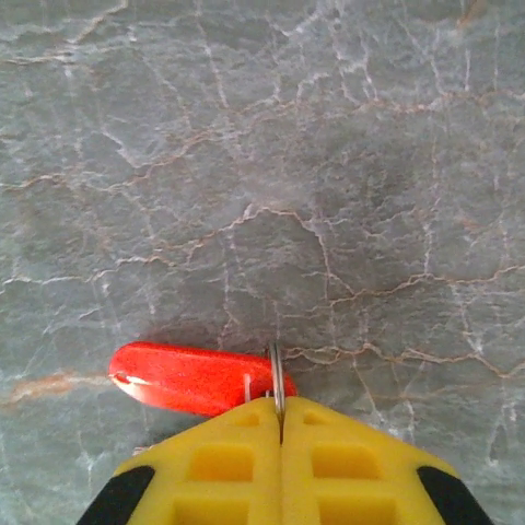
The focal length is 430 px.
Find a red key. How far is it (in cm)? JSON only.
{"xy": [187, 377], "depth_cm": 10.7}
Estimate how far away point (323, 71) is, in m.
0.10
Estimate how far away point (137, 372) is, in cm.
10.8
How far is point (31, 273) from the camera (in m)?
0.12
